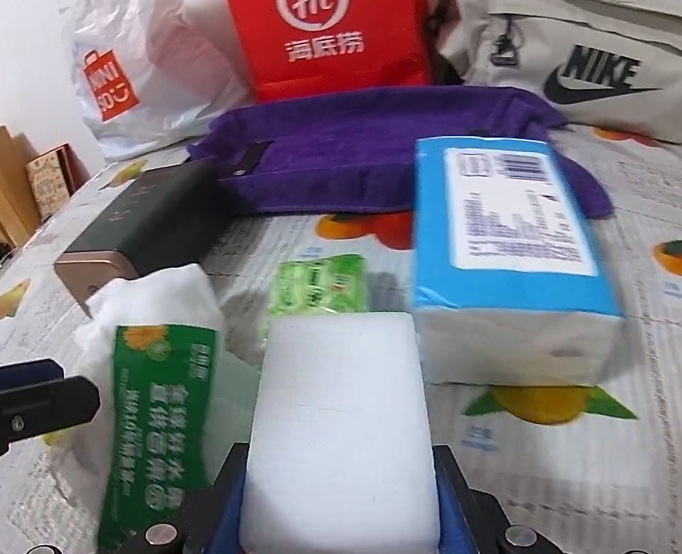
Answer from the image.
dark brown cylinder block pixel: Not found.
white sponge block (x, y): (339, 436)
